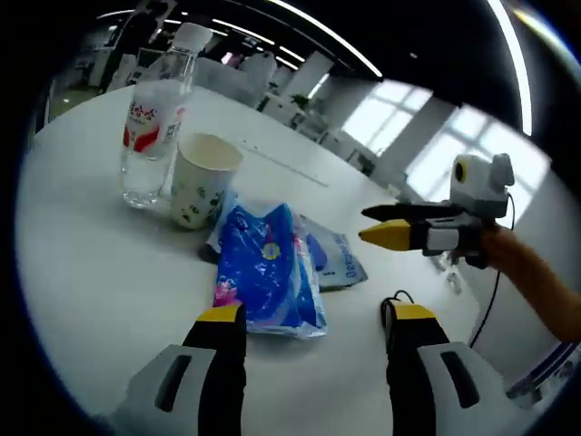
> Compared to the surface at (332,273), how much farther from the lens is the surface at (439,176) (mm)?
1880 mm.
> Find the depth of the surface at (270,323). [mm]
133 mm.
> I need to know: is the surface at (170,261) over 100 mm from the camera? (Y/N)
Y.
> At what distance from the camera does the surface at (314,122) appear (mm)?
2868 mm.
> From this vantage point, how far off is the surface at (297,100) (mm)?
3056 mm.
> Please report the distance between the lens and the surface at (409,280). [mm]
422 mm.
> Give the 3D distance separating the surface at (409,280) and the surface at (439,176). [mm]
2426 mm.
